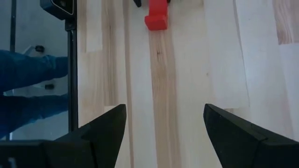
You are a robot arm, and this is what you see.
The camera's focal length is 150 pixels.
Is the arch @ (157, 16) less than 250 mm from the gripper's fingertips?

Yes.

